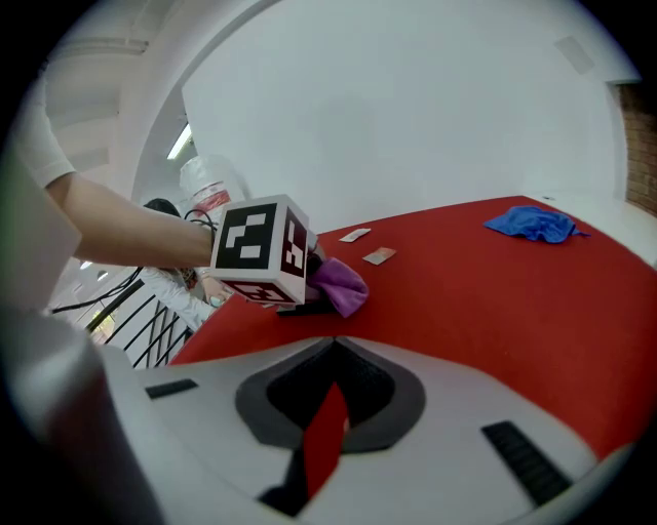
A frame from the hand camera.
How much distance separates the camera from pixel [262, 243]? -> About 10.6 cm.
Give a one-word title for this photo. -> Robotics
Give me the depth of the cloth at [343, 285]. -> About 25.2 cm.
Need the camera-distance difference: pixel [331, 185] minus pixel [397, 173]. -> About 8.9 cm.
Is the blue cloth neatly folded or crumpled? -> Loosely crumpled
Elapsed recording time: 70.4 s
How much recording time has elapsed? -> 70.4 s
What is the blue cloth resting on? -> The blue cloth is on the red tabletop.
